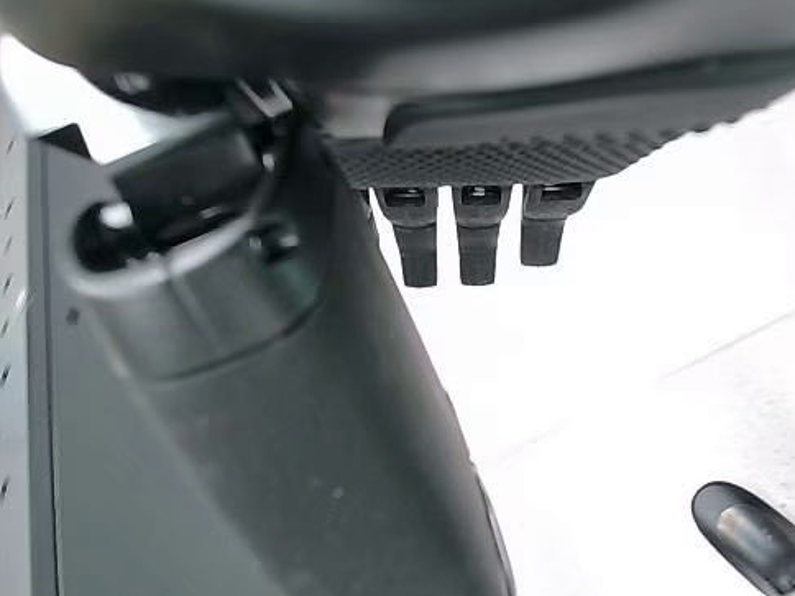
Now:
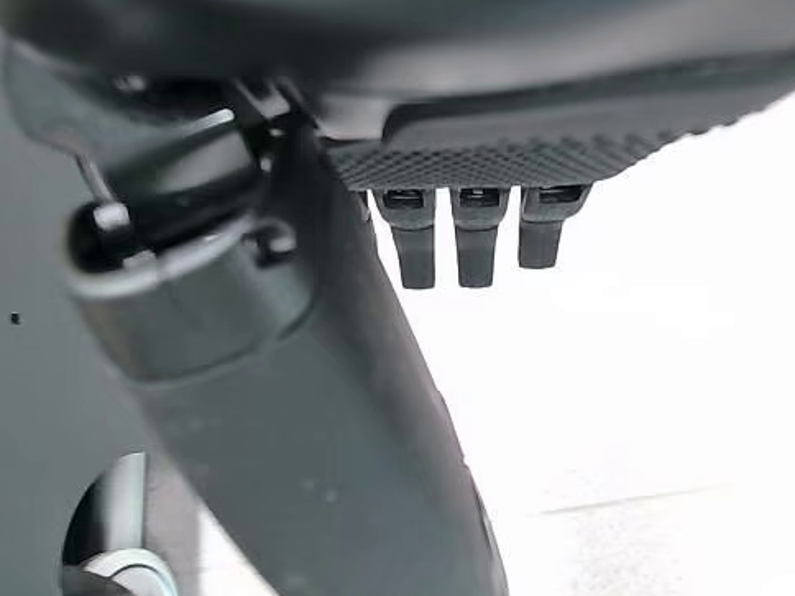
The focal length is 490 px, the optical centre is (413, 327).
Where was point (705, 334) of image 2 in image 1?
[744, 176]
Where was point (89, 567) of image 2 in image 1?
hidden
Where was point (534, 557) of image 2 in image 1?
[657, 404]
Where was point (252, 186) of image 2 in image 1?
on the gripper
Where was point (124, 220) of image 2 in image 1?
on the gripper
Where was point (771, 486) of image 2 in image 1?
out of view
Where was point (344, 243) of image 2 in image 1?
on the gripper
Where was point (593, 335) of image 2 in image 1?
[647, 216]
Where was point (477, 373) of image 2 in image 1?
[561, 282]
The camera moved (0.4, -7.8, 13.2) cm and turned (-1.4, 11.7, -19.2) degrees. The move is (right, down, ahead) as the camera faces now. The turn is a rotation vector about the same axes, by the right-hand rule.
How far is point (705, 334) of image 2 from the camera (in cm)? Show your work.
Match in image 1: (744, 176)
Lens distortion: small
Corrected for the turn = (744, 176) rotated by (1.4, -11.7, 19.2) degrees = (645, 270)
Shift in y = 270 - 334 = -64 px
Pixels from centre = 270 - 327 = -57 px
Depth = (focal length × move down - pixels from centre × move ahead) / shift = (490 × (-7.8) - (-57) × 13.2) / (-64) = (-3822 - (-752.4)) / (-64) = -3069.6 / (-64) = 48.0 cm
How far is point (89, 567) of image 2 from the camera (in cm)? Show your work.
Match in image 1: hidden, so can't triangulate
Estimated depth ≈ 48.0 cm
